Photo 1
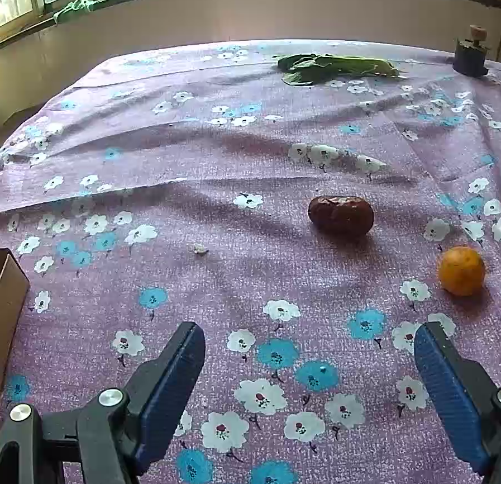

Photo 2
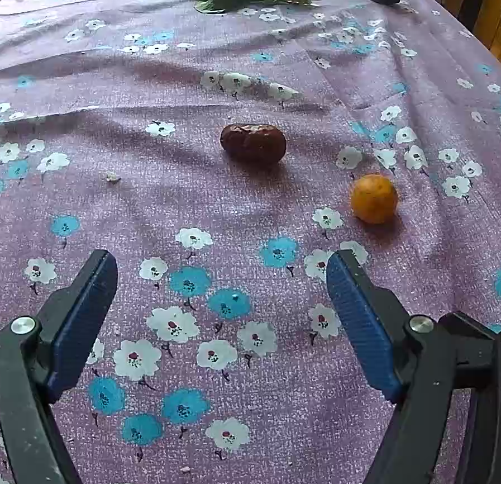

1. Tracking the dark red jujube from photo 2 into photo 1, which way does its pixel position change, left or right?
right
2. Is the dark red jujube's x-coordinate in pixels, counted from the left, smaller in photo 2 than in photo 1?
yes
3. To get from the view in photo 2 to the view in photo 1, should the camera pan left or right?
left
